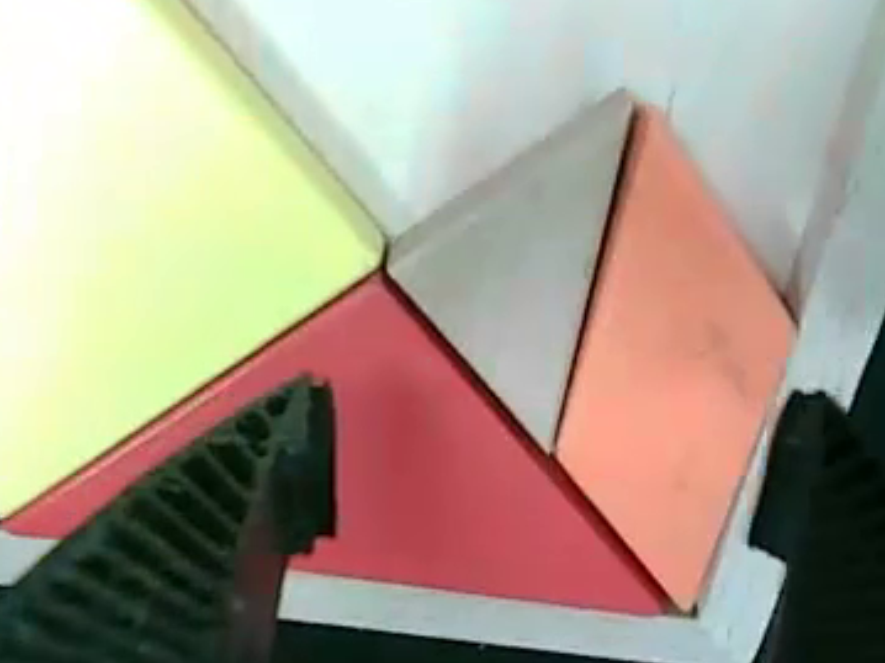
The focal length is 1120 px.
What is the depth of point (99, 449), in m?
0.158
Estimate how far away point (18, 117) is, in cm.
13.4
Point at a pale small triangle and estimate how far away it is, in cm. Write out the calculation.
Position in the image: (518, 279)
Edges: (409, 228), (593, 274)
Span in pixels = sqrt((593 - 409)**2 + (274 - 228)**2) = 190 px
Real span ~ 2.4 cm
Distance = focal length * real span / span in pixels = 1120 * 2.4 / 190 = 14.1 cm
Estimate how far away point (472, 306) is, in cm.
14.3
